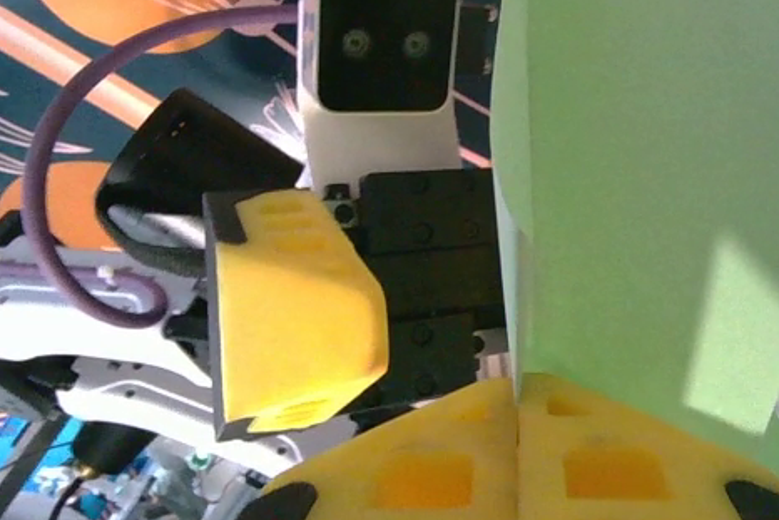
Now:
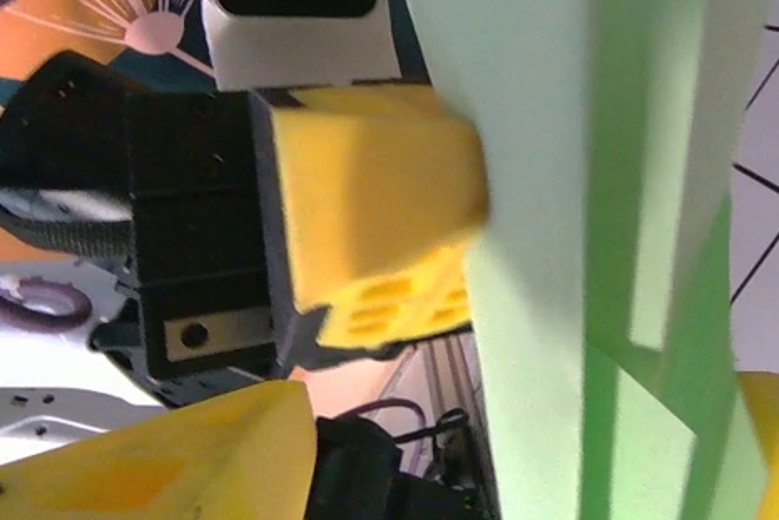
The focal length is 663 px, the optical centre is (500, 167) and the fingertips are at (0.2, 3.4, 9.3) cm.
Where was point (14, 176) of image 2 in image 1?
[128, 196]
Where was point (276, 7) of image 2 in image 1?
[363, 103]
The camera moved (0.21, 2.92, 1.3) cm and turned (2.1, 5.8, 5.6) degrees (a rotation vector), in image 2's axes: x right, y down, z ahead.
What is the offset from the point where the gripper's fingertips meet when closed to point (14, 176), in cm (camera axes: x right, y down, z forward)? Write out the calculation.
In image 1: (128, 196)
Lens distortion: small
With the camera's turn undone = (128, 196) rotated by (-2.1, -5.8, -5.6) degrees = (39, 265)
Parallax in y = 265 - 176 = 89 px
Pixels from centre = 265 - 167 = 98 px
Depth = (focal length * move down - pixels from centre * move ahead) / parallax = (663 * 2.92 - 98 * 1.3) / 89 = (1935.96 - 127.4) / 89 = 1808.56 / 89 = 20.3 cm
Right of the camera: about -15.1 cm
Down from the camera: about 0.3 cm
Offset = (right, down, depth) - fingertips = (-15.1, 0.3, 20.3) - (0.2, 3.4, 9.3) = (-15.3, -3.1, 11.0) cm
Between the fingers? no
